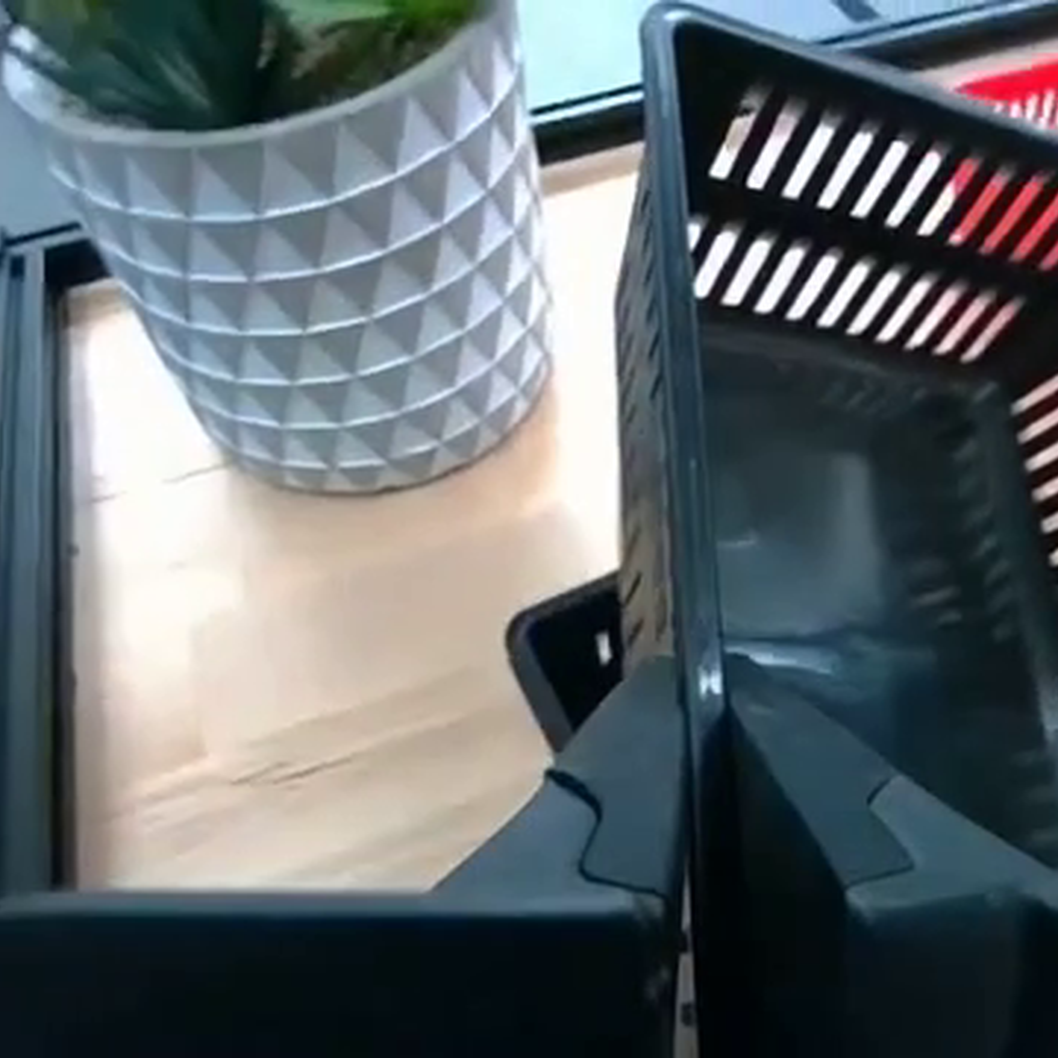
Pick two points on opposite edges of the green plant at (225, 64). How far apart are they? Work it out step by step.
Actual size ≈ 9.0 cm
Edges: (30, 64), (407, 64)
Apparent size = 407 - 30 = 377 px
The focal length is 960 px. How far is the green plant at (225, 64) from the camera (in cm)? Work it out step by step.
Depth = focal length × actual size / apparent size = 960 × 9.0 / 377 = 22.9 cm
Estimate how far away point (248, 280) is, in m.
0.248
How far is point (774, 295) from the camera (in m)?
0.189
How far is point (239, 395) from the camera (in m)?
0.289
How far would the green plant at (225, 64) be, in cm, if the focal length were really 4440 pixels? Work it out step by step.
Depth = focal length × actual size / apparent size = 4440 × 9.0 / 377 = 106.0 cm
